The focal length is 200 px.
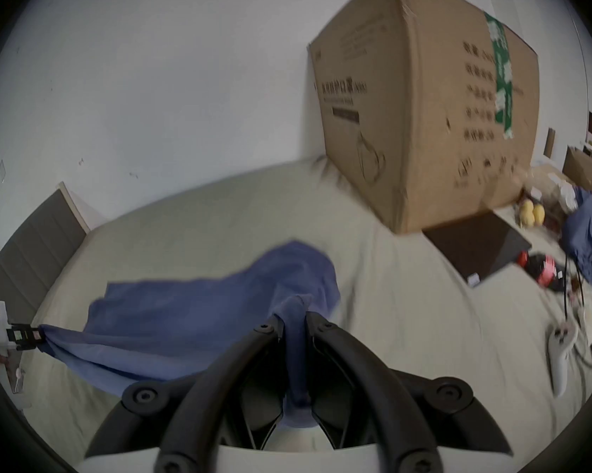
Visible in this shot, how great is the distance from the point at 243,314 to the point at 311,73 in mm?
857

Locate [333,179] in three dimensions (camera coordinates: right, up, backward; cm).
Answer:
(12.1, 18.4, -62.6)

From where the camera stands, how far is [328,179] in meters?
0.63

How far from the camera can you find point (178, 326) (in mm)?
285

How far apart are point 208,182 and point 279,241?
0.63m

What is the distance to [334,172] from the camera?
0.67 meters

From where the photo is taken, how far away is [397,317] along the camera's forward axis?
25.4 cm

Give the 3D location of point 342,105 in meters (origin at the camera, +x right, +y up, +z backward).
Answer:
(0.132, 0.373, -0.483)

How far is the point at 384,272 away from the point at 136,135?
1.07 metres

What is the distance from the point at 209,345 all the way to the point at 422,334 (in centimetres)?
30.7

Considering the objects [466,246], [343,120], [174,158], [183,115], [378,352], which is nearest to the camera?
[378,352]

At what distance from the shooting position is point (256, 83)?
63.0 cm

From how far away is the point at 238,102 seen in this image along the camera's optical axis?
0.67 meters

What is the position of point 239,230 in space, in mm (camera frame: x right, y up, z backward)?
(-142, 14, -488)

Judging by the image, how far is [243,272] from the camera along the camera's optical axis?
1.170 ft

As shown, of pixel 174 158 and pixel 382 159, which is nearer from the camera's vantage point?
pixel 382 159

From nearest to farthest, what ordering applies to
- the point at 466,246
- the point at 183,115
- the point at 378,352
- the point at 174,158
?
the point at 378,352 → the point at 466,246 → the point at 183,115 → the point at 174,158

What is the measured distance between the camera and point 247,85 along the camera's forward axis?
629mm

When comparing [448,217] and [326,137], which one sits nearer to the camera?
[448,217]

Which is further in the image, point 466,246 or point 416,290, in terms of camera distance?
point 466,246

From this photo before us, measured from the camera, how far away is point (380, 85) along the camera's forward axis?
27.1 centimetres

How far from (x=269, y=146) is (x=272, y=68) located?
0.34m

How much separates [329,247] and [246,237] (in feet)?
0.64
